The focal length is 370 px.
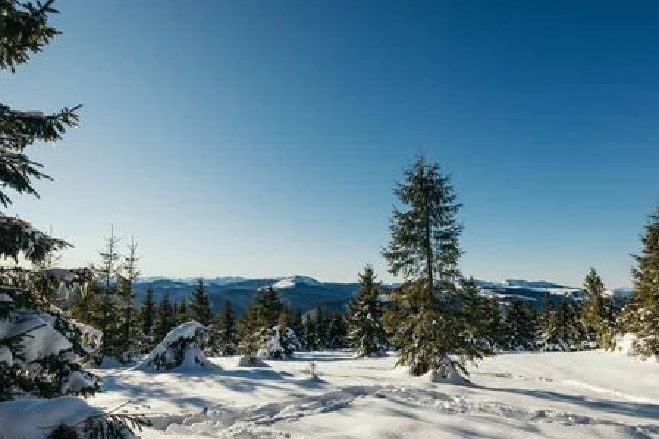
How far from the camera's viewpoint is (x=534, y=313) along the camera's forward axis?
5526 centimetres

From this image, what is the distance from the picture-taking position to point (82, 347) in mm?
5613

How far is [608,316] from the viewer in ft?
109

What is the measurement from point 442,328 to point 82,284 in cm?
1193

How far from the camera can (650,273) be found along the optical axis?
56.2 feet

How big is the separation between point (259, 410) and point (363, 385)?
4.19m

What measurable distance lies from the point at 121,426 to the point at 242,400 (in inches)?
309

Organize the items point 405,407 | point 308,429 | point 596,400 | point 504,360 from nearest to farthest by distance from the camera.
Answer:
point 308,429 → point 405,407 → point 596,400 → point 504,360

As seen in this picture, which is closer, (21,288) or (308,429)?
(21,288)

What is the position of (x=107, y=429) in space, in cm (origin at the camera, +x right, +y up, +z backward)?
(-182, -174, -302)

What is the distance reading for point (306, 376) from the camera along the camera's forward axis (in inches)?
552

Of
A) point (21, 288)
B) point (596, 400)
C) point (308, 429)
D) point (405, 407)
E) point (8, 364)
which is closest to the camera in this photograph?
point (8, 364)

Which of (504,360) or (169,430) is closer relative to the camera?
(169,430)

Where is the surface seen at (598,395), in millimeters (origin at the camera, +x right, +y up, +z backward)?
(8962, -5886, -11783)

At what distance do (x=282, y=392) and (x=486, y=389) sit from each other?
678cm

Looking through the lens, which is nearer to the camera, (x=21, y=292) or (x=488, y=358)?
(x=21, y=292)

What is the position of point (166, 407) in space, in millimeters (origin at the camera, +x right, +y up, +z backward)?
(-4152, -4841, -9374)

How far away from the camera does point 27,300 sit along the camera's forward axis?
479 centimetres

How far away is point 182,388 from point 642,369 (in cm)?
1806

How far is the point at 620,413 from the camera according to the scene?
913 cm

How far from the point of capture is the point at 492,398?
1033 centimetres

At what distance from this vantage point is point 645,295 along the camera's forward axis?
55.7ft

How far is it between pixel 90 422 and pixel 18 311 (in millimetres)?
2671
